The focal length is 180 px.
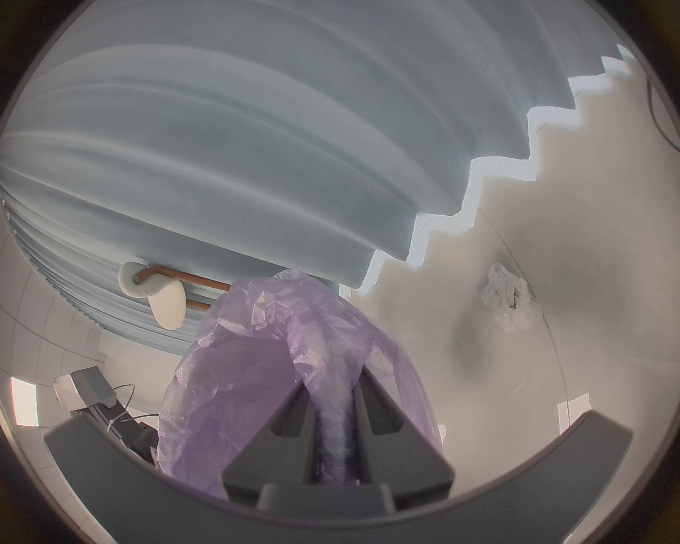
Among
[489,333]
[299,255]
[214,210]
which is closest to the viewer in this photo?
[489,333]

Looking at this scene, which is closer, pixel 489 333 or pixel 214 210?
pixel 489 333

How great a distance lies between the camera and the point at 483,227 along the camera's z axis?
13.12 inches

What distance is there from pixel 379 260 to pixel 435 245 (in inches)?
7.89

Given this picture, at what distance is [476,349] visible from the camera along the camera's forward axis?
0.919 feet

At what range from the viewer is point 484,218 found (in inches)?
13.15

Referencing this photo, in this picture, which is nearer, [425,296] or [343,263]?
[425,296]

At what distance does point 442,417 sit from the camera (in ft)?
0.916

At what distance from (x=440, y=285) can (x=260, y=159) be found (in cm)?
45.3

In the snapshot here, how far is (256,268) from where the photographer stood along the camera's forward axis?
0.538 meters

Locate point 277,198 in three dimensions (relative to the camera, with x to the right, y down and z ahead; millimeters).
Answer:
(-114, -133, 311)

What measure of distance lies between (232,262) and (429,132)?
588 millimetres

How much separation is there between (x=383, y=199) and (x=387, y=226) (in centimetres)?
6.5

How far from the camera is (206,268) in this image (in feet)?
1.579

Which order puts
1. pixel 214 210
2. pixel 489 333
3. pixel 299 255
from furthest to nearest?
pixel 299 255, pixel 214 210, pixel 489 333

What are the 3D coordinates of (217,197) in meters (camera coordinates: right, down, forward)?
(-0.285, -0.172, 0.361)

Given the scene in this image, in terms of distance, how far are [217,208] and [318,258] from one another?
0.961 ft

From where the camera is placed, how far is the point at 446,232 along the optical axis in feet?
1.369

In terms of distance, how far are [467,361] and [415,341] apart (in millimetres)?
133

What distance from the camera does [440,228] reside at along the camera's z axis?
1.426 feet

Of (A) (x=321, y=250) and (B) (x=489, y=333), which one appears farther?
(A) (x=321, y=250)

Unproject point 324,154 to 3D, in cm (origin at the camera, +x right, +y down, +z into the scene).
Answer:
(-3.1, -23.1, 32.5)

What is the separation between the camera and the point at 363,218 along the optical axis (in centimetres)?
39.4
